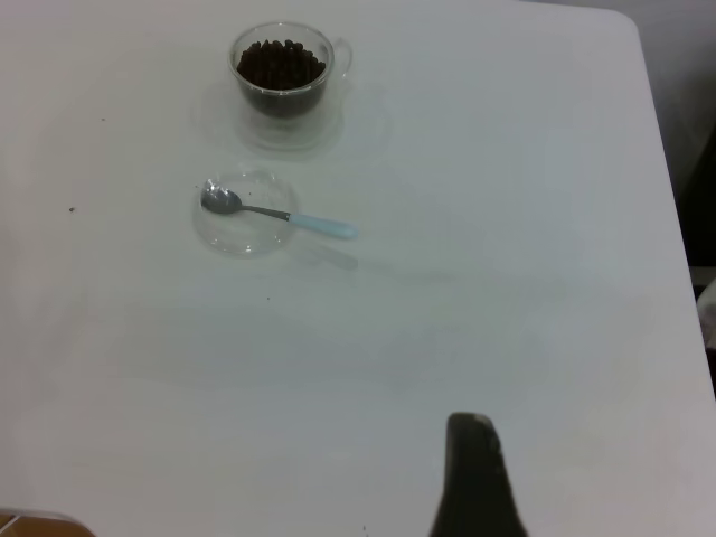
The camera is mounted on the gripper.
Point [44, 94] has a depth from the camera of 61.4 cm.
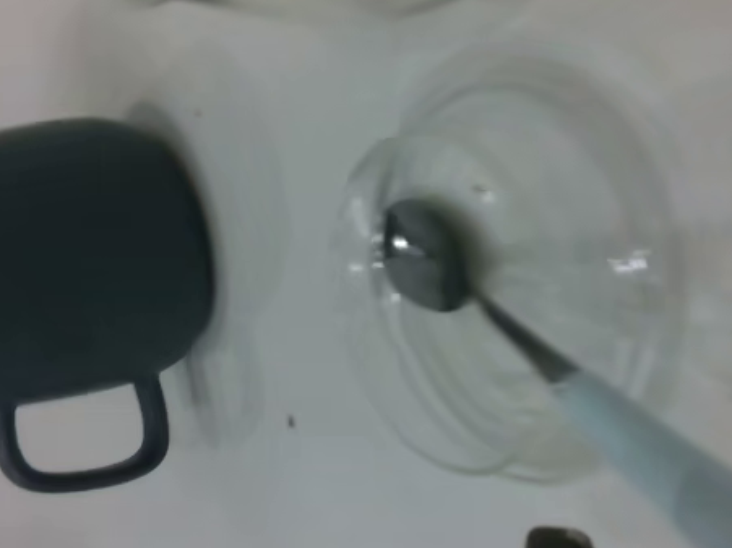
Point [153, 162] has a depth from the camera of 32.2 cm.
